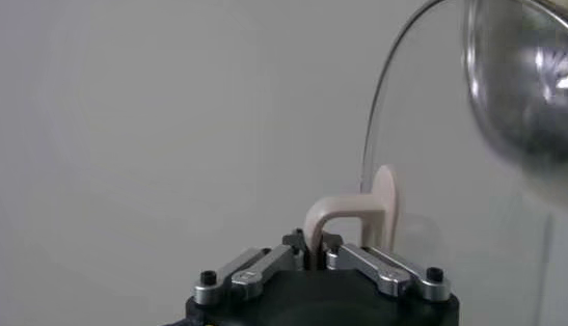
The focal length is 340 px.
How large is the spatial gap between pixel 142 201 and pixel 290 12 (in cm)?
41.6

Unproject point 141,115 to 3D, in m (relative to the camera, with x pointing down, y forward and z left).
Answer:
(-0.082, 0.598, 0.248)

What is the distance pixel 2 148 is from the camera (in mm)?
654

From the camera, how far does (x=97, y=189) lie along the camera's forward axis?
0.636 m

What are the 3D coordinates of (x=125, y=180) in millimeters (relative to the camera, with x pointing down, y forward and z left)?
(31, 623, 287)

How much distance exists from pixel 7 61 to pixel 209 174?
0.425 m

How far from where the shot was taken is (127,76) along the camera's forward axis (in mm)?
590

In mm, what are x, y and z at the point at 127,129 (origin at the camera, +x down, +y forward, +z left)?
(-60, 607, 277)

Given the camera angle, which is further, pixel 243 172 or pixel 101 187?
pixel 101 187

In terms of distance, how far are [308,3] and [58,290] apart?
28.01 inches

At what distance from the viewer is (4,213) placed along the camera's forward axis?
0.676m

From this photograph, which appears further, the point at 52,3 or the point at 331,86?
the point at 52,3

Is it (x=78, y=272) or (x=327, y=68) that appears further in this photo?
(x=78, y=272)

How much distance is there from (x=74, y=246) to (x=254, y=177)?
1.267 feet

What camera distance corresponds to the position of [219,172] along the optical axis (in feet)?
1.943

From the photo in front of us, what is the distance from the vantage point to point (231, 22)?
0.549 metres

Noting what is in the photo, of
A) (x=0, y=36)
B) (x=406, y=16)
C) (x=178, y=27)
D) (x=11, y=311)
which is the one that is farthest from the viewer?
(x=11, y=311)

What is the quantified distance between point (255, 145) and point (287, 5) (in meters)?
0.229

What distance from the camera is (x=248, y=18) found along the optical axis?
54.4 centimetres

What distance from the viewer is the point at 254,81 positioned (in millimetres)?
559

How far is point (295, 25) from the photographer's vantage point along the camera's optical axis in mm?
535

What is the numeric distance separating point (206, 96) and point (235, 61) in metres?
0.075

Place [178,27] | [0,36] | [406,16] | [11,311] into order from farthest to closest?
[11,311] → [0,36] → [178,27] → [406,16]
